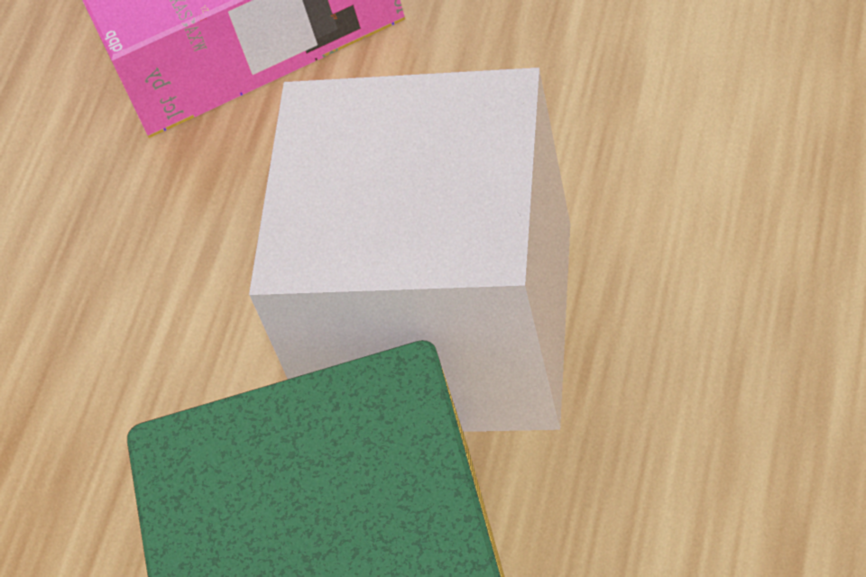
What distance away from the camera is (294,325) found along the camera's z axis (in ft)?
1.192

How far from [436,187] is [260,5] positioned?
0.318 feet

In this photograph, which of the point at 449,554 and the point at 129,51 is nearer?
the point at 449,554

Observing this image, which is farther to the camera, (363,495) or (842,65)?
(842,65)

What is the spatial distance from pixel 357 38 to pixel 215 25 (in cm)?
3.9

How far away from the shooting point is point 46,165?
455 millimetres

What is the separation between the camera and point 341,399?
35.4 cm

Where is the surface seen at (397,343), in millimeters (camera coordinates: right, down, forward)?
(-7, 11, 366)

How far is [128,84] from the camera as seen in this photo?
0.438 m

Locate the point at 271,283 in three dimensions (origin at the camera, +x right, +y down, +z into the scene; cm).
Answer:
(-3.1, -0.1, 35.6)

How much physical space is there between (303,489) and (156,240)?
0.363 feet

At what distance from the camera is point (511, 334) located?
36.0 centimetres

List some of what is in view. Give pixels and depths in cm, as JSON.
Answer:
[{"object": "cube", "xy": [421, 235], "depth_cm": 35.6}]

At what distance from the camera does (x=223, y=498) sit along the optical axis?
34.7 cm

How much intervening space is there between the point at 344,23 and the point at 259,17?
0.023 m

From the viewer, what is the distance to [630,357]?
0.395m

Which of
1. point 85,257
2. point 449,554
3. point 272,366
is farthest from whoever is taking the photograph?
point 85,257

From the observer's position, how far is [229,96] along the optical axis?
1.491 feet
